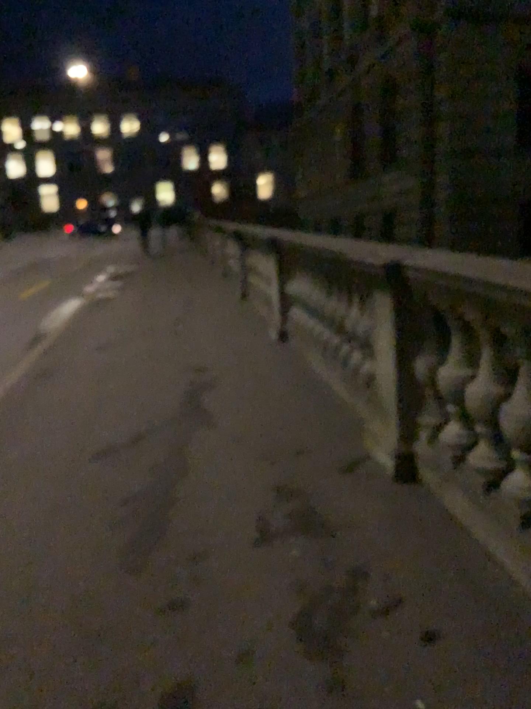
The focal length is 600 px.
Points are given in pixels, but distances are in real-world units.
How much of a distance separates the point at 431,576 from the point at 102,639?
1.15 meters

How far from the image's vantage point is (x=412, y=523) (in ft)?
8.11

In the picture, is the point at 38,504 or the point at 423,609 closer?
the point at 423,609

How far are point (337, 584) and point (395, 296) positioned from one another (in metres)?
1.32

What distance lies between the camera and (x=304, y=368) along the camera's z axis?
4871 millimetres

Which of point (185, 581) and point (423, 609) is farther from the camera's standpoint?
point (185, 581)

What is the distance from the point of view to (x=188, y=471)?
3.24 meters

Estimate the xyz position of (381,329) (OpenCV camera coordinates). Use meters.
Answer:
(0.59, -0.09, 3.02)

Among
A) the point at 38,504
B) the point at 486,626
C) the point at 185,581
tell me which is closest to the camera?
the point at 486,626

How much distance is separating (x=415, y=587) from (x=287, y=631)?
1.57 feet

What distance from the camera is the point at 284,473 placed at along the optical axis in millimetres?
3078

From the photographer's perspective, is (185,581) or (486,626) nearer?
(486,626)

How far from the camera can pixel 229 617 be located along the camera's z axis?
2023 millimetres

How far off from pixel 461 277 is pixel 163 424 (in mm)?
2426

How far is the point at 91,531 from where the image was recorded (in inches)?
105

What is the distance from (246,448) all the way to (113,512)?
885mm

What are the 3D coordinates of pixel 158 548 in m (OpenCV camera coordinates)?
(-0.44, 0.84, 2.49)

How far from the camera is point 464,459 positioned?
2457 mm

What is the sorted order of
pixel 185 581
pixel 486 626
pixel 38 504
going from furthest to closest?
pixel 38 504 → pixel 185 581 → pixel 486 626

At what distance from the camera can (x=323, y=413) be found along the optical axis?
12.7 feet

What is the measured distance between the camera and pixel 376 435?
3.34m

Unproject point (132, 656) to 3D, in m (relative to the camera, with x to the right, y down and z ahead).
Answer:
(-0.41, 0.97, 1.89)

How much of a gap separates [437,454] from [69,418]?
8.84 ft
